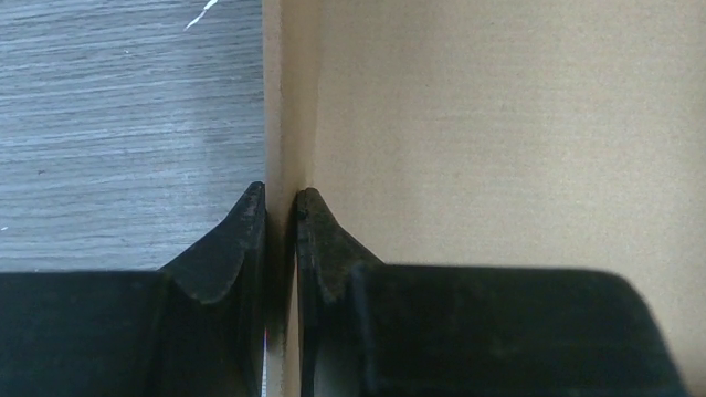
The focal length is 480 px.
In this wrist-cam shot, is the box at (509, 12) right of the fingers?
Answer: Yes.
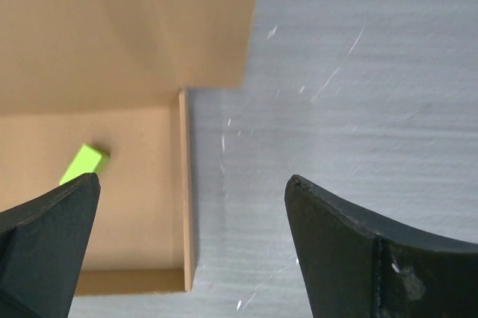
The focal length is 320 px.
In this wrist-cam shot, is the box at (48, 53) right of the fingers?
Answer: No.
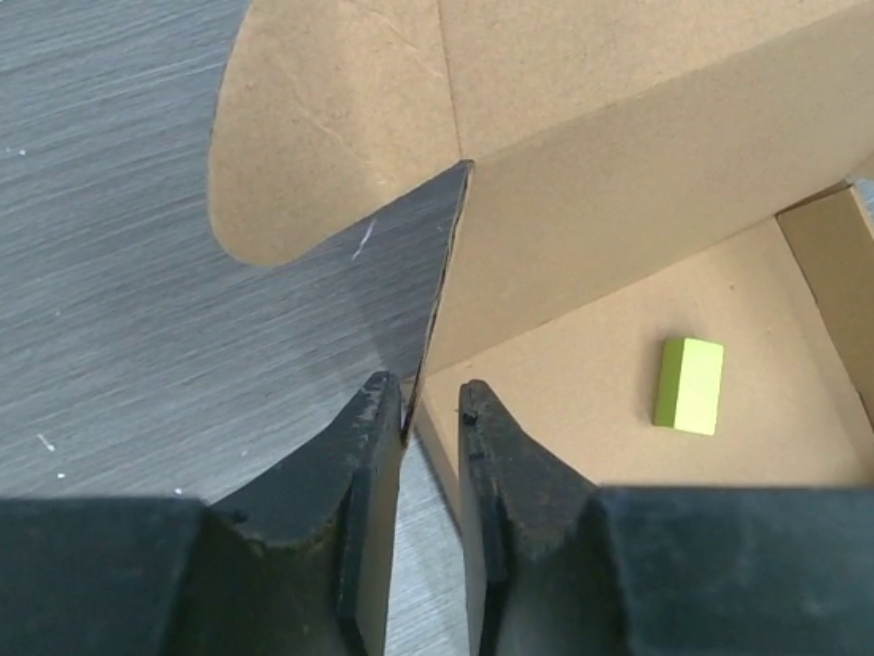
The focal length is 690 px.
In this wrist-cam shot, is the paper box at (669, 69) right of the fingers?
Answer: Yes.
